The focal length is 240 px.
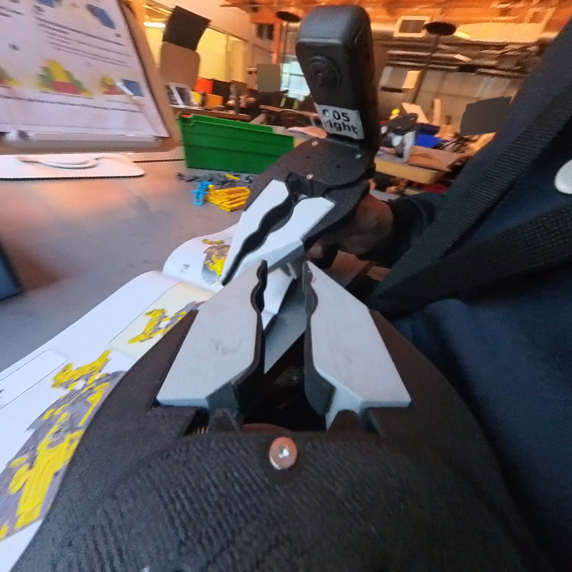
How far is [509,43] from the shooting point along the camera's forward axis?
4615 mm

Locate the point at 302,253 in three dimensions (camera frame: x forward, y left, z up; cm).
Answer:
(18.2, -1.2, 2.5)

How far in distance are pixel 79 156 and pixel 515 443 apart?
0.73 meters

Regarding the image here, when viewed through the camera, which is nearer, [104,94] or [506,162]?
[506,162]

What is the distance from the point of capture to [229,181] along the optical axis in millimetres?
515

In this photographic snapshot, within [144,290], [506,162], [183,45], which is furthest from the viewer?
[183,45]

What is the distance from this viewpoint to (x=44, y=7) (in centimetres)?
33.7

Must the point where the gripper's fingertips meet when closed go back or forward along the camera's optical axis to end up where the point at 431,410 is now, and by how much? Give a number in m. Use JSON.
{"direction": "back", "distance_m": 0.091}

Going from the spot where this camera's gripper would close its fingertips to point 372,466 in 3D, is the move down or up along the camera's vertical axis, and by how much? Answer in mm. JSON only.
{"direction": "down", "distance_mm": 51}

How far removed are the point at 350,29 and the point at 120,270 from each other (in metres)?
0.26

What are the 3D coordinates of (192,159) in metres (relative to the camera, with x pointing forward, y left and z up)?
(0.589, 0.229, 0.311)

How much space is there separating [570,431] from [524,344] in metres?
0.04

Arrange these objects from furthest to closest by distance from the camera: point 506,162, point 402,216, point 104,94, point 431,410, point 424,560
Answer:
point 104,94
point 402,216
point 506,162
point 431,410
point 424,560

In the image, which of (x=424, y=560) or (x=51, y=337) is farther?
(x=51, y=337)

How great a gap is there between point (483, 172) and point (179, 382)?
0.738 feet

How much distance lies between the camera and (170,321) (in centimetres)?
18.8

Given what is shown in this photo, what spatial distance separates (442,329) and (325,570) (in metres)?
0.17

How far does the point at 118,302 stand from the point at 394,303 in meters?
0.23

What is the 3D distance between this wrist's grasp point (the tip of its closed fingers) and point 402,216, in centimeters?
18.8

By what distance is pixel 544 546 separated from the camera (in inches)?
3.83

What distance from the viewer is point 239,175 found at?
1.929 ft

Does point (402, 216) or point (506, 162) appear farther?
point (402, 216)

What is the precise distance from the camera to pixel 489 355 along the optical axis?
13.9 cm

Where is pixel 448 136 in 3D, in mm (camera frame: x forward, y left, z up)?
(2446, -1653, 1523)

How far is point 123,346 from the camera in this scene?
0.552 feet

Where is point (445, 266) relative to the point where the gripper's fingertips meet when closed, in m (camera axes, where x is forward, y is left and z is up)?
(0.018, -0.113, -0.001)

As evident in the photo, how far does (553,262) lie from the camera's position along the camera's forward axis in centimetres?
11.6
